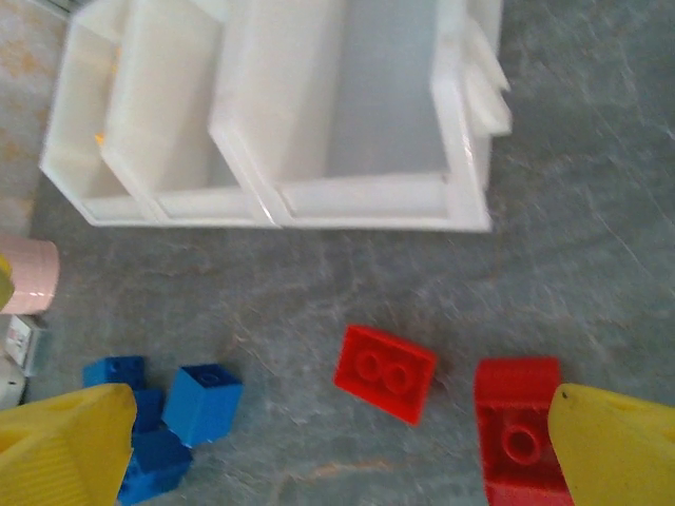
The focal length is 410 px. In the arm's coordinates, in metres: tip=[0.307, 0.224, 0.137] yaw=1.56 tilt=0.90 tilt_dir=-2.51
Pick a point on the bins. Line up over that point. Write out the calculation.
Bins: pixel (359, 200)
Where the gripper would land: (486, 376)
Offset right in the image: about -0.047 m
Offset up in the image: about 0.080 m
Image right, in the arm's axes = (cos(yaw), sin(yaw)) = (cos(1.56), sin(1.56)) = (0.011, 1.000)
Image up, in the arm's axes = (-sin(yaw), cos(yaw)) = (-1.000, 0.011)
Move = offset right * image right + offset up * image up = -0.047 * (0.011, 1.000) + 0.080 * (-1.000, 0.011) = (-0.081, -0.046) m
New position = tip + move = (0.307, 0.224) + (-0.081, -0.046) = (0.226, 0.178) m
Length of the move = sqrt((-0.081)^2 + (-0.046)^2) = 0.093 m
Lined up to begin with (within 0.02 m)? 0.093 >= 0.02, so no
